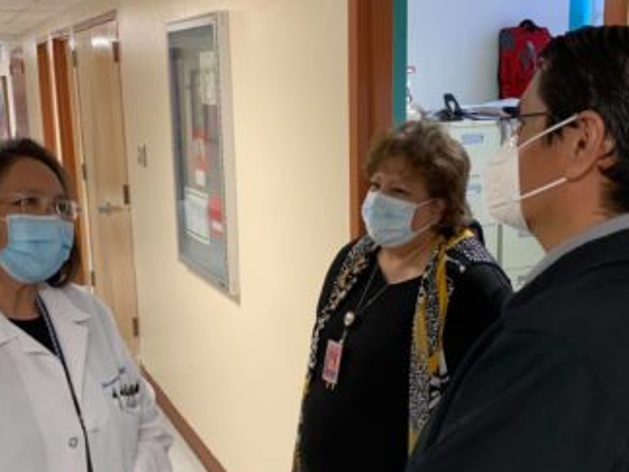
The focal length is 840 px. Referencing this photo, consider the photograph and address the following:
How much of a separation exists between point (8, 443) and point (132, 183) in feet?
12.2

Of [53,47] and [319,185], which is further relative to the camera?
[53,47]

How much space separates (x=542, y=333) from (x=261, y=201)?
7.61ft

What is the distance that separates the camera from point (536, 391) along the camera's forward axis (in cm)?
82

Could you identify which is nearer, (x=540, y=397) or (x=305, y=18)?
(x=540, y=397)

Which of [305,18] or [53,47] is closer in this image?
[305,18]

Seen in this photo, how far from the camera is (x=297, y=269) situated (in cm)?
284

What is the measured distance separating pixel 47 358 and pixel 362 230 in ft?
3.58

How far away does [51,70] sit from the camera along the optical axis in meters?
7.07

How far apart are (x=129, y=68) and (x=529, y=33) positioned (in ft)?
7.22

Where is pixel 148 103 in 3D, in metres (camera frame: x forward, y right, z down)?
(4.43, -0.86, -0.68)

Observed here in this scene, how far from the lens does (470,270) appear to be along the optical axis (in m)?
1.74

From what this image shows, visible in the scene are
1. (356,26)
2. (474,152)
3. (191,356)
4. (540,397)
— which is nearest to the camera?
(540,397)

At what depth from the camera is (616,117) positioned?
914mm

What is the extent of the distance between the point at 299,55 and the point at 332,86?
0.26 metres

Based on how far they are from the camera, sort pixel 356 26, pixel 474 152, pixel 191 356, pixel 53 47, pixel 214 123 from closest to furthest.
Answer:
1. pixel 356 26
2. pixel 474 152
3. pixel 214 123
4. pixel 191 356
5. pixel 53 47

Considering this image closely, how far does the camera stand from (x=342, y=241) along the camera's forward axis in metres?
2.51

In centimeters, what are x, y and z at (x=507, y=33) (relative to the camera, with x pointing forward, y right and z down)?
(388, 88, -91)

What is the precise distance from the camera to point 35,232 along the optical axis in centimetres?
155

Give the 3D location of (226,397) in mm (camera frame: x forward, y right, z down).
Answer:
(3646, -384, 702)

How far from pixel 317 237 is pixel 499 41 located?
1755mm

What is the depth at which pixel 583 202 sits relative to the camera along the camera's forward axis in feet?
3.13

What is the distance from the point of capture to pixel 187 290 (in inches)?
163
